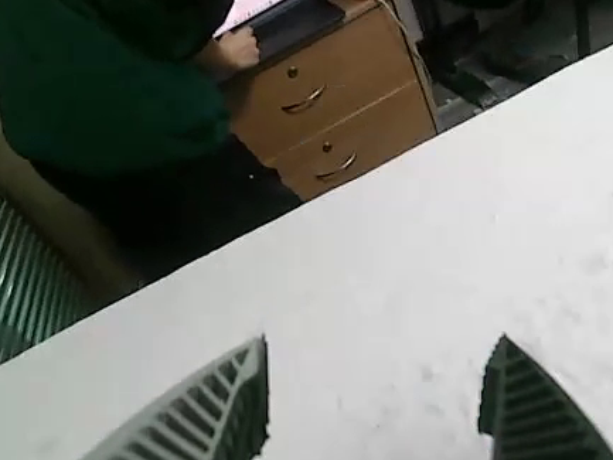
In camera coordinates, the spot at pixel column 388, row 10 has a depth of 1.168 m.
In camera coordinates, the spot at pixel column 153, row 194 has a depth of 0.984 m.
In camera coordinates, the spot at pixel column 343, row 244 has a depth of 0.548 m.
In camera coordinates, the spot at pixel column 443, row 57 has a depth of 1.904 m.
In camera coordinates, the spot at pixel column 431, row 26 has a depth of 1.829 m.
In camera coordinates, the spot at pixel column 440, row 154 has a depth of 0.585 m.
